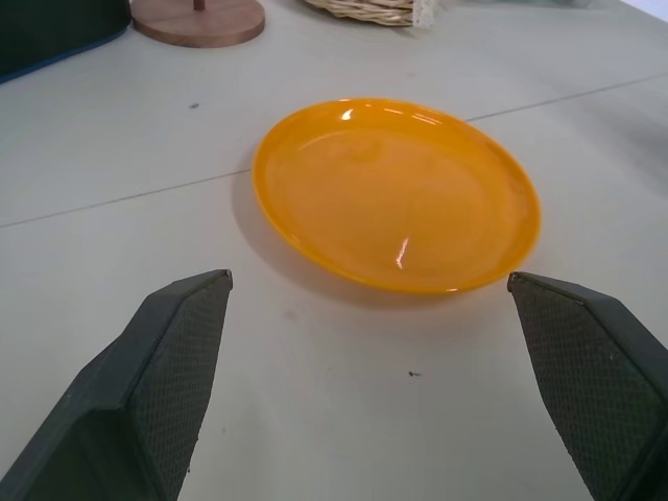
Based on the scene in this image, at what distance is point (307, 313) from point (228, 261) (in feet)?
0.19

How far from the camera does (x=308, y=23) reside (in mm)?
495

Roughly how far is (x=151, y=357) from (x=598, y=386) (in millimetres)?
75

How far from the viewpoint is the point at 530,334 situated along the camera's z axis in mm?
95

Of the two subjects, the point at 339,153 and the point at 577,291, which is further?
the point at 339,153

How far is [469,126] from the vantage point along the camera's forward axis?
0.34 metres

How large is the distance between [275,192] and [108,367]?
21.7cm

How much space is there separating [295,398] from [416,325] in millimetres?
80

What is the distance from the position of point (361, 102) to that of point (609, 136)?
0.26 m

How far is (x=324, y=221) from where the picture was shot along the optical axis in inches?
10.55

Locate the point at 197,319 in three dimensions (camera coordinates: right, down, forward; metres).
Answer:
(-0.027, 0.013, 0.080)

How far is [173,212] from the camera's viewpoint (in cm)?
26.3

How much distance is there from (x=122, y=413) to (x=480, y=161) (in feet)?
1.04

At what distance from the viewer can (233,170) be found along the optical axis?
29.6 cm

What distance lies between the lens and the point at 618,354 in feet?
0.22

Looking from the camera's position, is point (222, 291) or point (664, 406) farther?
point (222, 291)

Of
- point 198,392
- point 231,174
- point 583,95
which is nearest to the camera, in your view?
point 198,392

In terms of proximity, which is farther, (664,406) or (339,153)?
(339,153)

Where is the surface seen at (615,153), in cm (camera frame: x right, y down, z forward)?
(26.8, -9.4, 38.7)

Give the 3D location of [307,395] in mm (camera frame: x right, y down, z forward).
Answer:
(-13, 69, 197)

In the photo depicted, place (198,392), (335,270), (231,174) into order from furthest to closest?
(231,174)
(335,270)
(198,392)

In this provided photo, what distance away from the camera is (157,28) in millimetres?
414

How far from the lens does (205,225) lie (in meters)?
0.26
